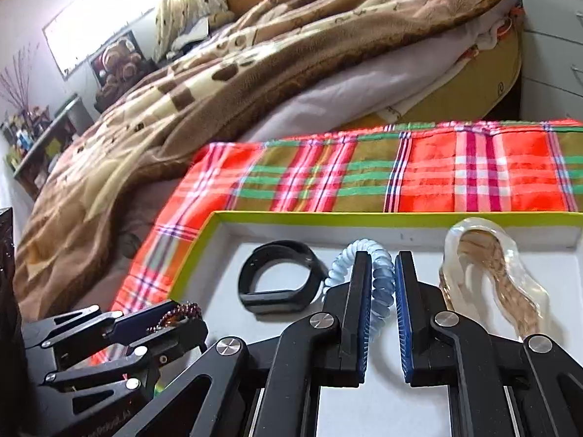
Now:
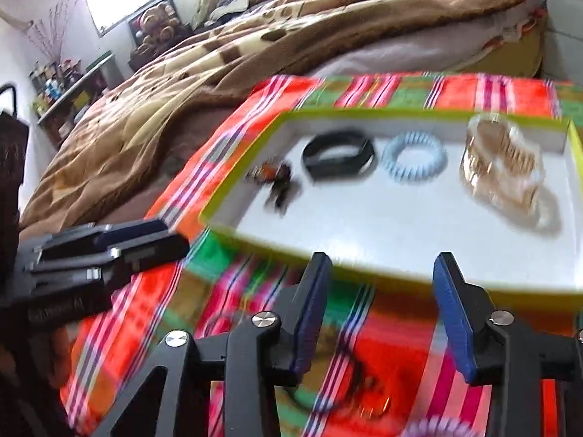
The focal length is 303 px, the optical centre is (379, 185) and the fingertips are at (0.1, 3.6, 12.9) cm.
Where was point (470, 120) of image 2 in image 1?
[450, 230]
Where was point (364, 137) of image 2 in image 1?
[312, 253]
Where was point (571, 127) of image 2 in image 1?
out of view
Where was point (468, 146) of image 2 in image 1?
[447, 269]
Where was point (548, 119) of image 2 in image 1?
[557, 209]
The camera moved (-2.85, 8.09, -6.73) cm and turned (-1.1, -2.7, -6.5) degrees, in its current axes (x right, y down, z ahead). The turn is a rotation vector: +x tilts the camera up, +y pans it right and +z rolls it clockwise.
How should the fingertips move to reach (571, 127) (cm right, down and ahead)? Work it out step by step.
Match in image 1: out of view, so can't triangulate
Depth ≈ 20.5 cm
Right of the camera ≈ 15.4 cm
Down from the camera ≈ -4.6 cm
Offset = (right, down, depth) - fingertips = (15.4, -4.6, 20.5) - (0.1, 3.6, 12.9) = (15.3, -8.2, 7.6) cm
Between the fingers? no
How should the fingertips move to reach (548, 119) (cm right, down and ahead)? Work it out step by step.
Match in image 1: (557, 209)
Lens distortion: too large to triangulate
Depth ≈ 21.8 cm
Right of the camera ≈ 13.9 cm
Down from the camera ≈ -5.4 cm
Offset = (right, down, depth) - fingertips = (13.9, -5.4, 21.8) - (0.1, 3.6, 12.9) = (13.8, -9.0, 8.9) cm
Between the fingers? no
